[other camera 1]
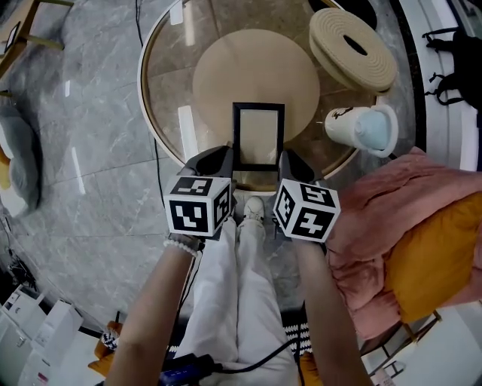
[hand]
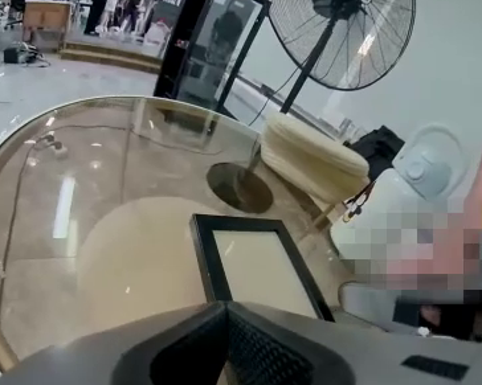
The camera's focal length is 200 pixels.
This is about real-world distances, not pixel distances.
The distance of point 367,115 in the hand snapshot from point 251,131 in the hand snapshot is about 1.1 m.
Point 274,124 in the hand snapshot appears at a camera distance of 0.4 m.
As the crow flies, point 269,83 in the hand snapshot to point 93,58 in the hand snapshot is 2.5 m.
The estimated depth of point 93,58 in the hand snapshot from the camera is 2.1 m.
